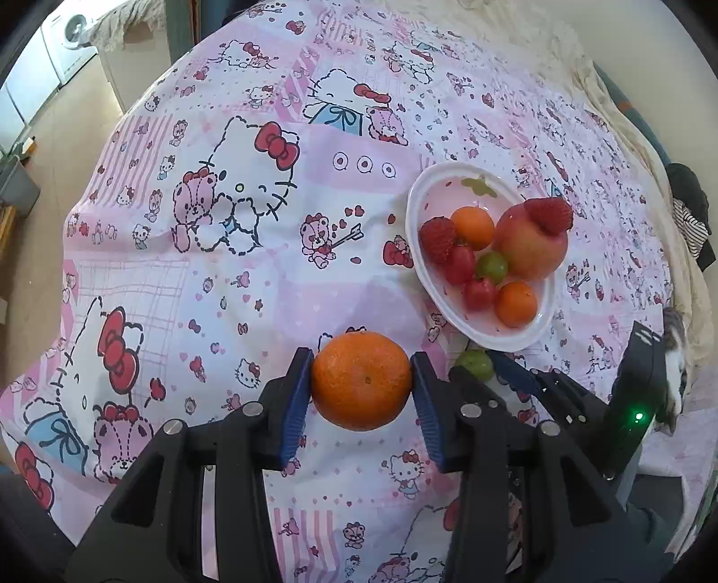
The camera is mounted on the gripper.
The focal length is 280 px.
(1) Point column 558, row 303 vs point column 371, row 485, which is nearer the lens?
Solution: Point column 371, row 485
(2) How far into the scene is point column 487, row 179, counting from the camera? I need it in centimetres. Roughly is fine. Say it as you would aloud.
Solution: Twenty-seven centimetres
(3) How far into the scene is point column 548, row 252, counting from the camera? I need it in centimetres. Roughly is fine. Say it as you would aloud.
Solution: Twenty-one centimetres
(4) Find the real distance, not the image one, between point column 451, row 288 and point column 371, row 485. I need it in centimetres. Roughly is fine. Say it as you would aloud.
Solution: Seventeen centimetres
